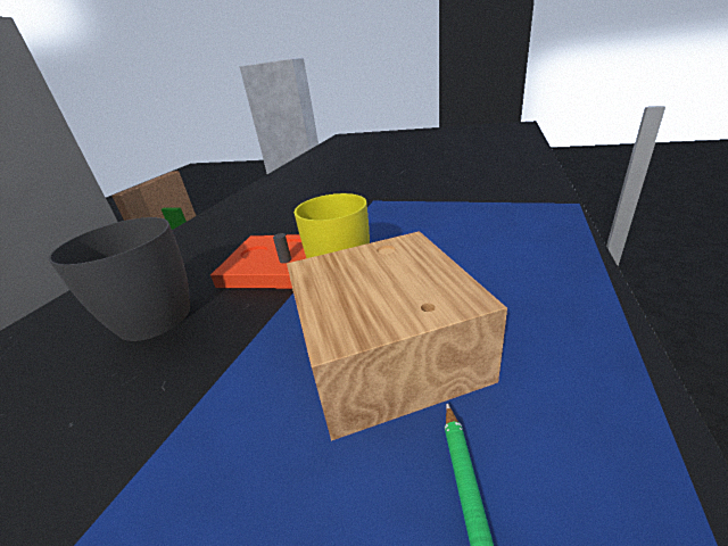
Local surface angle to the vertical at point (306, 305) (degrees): 90°
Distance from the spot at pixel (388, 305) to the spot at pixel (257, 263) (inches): 9.0 inches
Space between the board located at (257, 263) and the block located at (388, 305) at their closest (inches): 2.5 inches
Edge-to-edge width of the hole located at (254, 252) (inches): 1.3 inches
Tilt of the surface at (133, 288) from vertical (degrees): 5°
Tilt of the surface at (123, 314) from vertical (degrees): 10°
